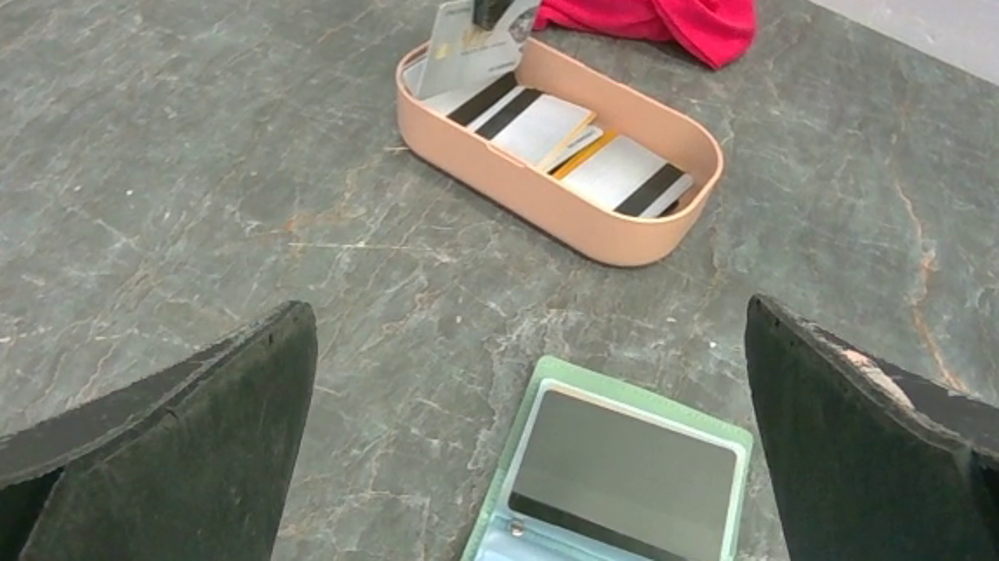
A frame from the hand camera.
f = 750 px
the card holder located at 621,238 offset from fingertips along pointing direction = 15.5 cm
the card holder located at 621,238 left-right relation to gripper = right
